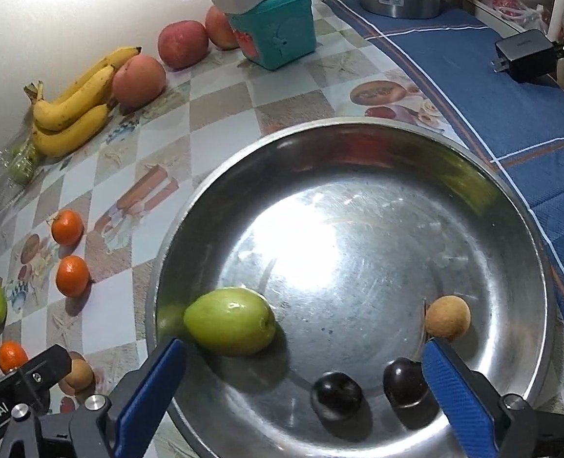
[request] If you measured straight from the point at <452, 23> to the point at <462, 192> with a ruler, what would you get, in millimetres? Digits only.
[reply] 330
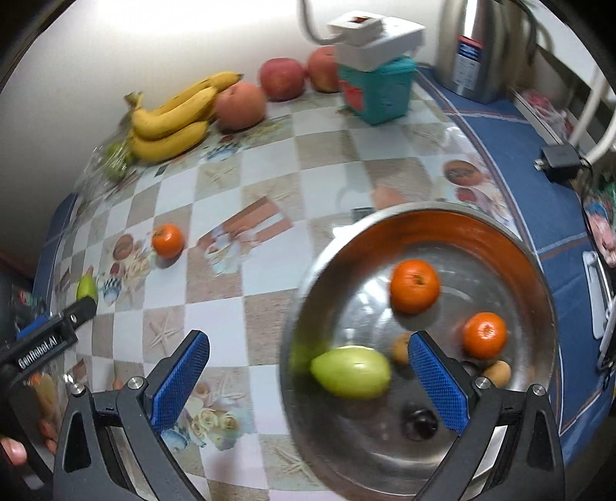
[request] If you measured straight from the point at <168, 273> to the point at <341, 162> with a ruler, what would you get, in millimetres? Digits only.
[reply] 223
